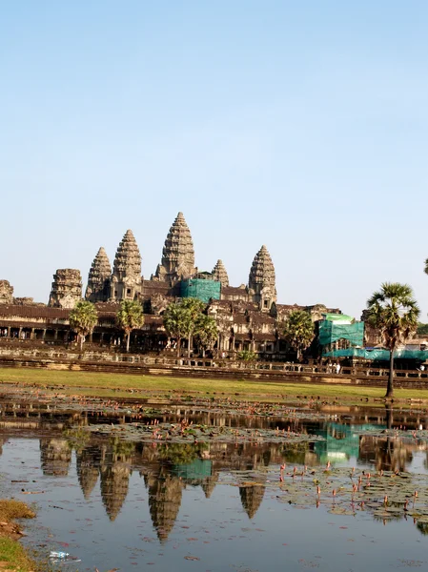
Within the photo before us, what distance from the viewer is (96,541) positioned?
17141mm

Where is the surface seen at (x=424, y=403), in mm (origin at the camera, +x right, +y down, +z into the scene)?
(16527, 9235, 67250)

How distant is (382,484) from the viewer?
24672 millimetres

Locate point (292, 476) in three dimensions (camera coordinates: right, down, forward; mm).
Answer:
(2309, 5619, 25328)

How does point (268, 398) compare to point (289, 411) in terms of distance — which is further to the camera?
point (268, 398)

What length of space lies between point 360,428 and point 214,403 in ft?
37.6

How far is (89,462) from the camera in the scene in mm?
25500

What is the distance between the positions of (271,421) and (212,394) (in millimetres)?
18448

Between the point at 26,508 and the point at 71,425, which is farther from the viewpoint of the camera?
the point at 71,425

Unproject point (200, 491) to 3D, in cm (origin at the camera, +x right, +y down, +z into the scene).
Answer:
(-35, 542, 2262)

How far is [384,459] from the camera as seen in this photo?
3103 cm

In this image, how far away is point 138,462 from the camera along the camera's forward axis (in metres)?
26.0

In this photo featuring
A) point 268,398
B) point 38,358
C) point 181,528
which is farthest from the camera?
point 38,358

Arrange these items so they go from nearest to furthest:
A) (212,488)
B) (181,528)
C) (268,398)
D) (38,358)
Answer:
(181,528) < (212,488) < (268,398) < (38,358)

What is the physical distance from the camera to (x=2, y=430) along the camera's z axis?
104 feet

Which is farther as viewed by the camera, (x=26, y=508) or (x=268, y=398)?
(x=268, y=398)

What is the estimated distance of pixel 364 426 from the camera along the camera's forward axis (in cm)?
4416

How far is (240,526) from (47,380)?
4288cm

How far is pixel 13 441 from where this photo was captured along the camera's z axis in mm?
28828

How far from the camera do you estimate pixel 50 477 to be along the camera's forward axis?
75.8 ft

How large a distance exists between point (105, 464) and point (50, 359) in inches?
2049

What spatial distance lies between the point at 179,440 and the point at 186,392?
92.3 feet

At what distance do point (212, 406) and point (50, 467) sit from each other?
2562 cm
